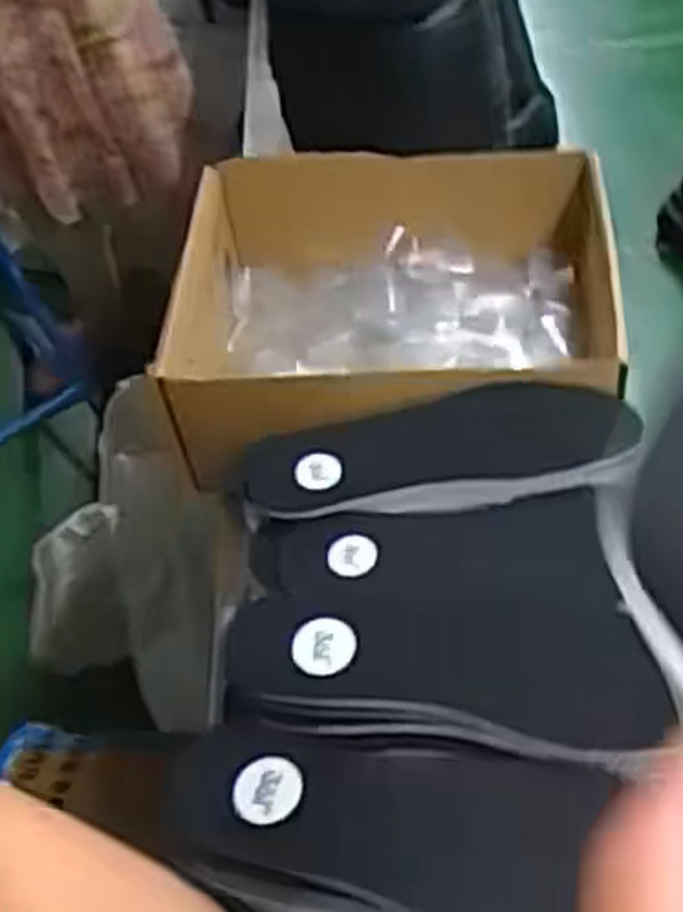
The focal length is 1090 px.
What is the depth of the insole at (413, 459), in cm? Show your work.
Edges: (236, 491), (628, 404)
True size ≈ 21.0 cm
Apparent size = sqrt((628 - 236)^2 + (491 - 404)^2) = 402 px
Depth = focal length * true size / apparent size = 1090 * 21.0 / 402 = 56.9 cm
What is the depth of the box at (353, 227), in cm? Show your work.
Edges: (150, 368), (618, 259)
True size ≈ 30.9 cm
Apparent size = sqrt((618 - 150)^2 + (368 - 259)^2) = 481 px
Depth = focal length * true size / apparent size = 1090 * 30.9 / 481 = 70.0 cm
